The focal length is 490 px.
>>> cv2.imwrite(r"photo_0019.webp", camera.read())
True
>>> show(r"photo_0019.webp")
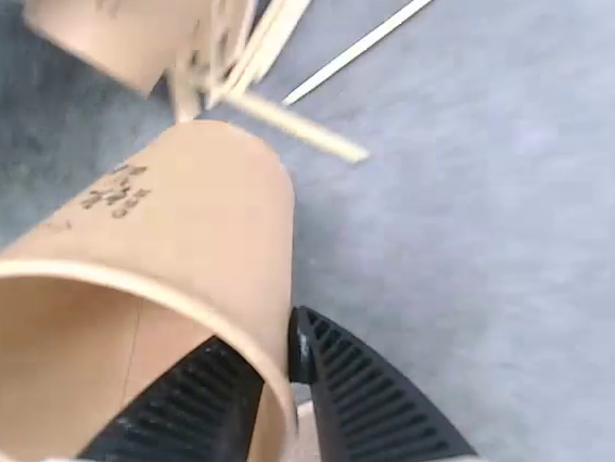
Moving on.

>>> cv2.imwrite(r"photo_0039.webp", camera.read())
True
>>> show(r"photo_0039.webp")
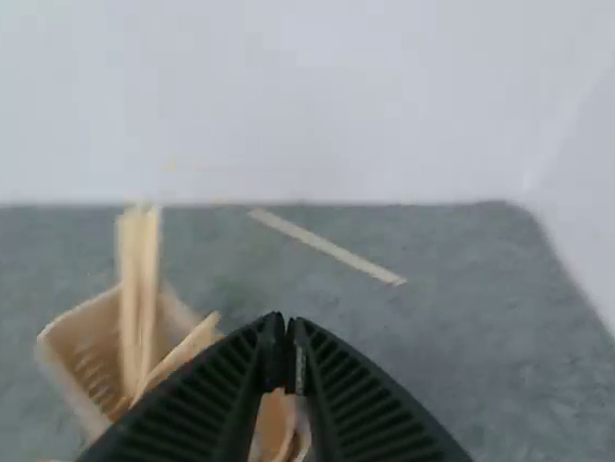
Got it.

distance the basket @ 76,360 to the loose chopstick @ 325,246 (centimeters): 32.7
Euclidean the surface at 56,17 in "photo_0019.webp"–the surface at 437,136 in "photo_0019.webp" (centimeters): 21.4
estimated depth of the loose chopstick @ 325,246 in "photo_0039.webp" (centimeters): 57.2
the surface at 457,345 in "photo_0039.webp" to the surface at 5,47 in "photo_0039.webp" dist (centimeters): 49.5
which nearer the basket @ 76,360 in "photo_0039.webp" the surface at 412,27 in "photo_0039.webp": basket @ 76,360 in "photo_0039.webp"
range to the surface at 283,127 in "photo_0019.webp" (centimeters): 28.0
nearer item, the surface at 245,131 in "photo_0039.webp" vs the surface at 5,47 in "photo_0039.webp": surface at 5,47 in "photo_0039.webp"
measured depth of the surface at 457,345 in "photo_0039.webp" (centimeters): 49.9
